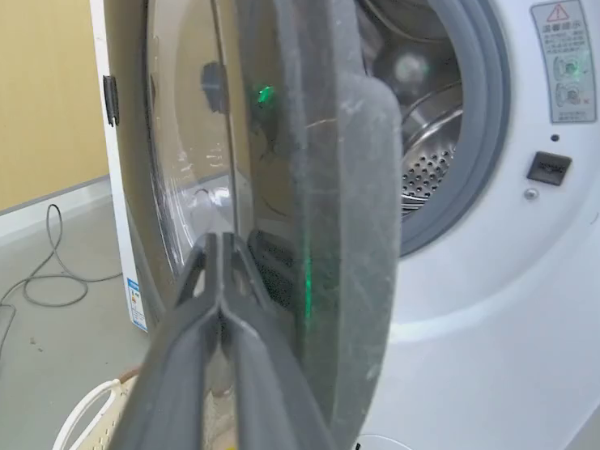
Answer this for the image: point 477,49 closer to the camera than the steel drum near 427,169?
Yes
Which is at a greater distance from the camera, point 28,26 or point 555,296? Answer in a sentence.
That would be point 28,26.
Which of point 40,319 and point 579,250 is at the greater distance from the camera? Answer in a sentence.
That would be point 40,319.
